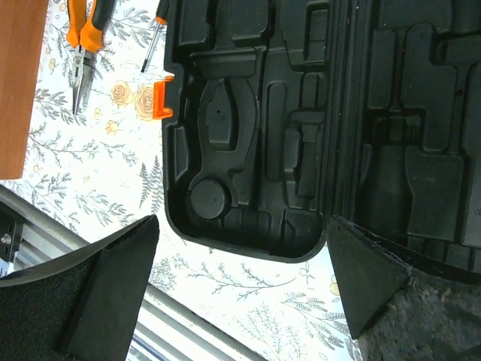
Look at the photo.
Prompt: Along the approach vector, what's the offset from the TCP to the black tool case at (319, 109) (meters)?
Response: 0.106 m.

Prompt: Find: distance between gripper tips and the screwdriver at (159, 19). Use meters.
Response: 0.236 m.

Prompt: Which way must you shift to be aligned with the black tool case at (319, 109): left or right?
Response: Right.

